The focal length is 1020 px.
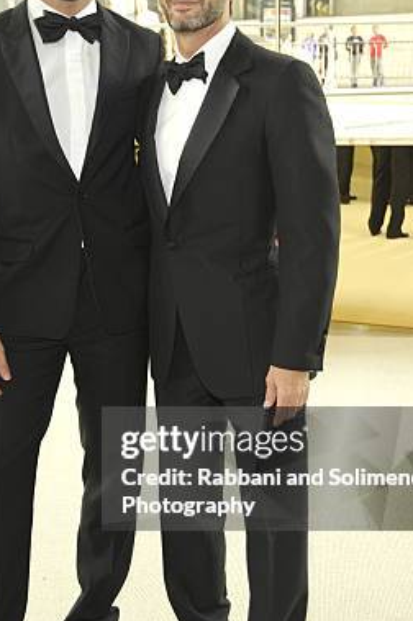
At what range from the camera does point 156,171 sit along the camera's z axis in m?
2.05

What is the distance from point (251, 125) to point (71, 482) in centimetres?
194

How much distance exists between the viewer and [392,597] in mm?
2821

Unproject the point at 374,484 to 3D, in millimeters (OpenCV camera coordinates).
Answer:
(585, 605, 3561)

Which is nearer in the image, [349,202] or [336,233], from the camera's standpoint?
[336,233]

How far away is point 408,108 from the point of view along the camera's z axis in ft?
25.3

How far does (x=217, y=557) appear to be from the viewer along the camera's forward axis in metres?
2.35

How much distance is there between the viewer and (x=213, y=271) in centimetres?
203

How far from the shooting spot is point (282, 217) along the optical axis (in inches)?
77.4

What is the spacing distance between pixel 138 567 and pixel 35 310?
1.13 meters

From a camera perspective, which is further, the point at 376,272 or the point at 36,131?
the point at 376,272

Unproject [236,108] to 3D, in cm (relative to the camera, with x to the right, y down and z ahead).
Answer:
(6, -39, 197)

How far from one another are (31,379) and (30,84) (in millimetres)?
627

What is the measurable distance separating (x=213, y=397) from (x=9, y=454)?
0.47 metres

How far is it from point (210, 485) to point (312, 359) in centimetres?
44

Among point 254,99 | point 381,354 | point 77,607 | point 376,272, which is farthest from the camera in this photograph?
point 376,272

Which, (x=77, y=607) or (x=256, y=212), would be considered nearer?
(x=256, y=212)

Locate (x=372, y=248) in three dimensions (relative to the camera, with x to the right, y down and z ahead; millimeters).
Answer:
(1147, -430, 7037)

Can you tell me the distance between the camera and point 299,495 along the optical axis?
2121mm

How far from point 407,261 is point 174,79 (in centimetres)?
495

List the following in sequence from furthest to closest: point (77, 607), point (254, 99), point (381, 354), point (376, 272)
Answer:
point (376, 272)
point (381, 354)
point (77, 607)
point (254, 99)

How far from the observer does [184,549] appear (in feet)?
7.56

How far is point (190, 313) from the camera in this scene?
2066 millimetres
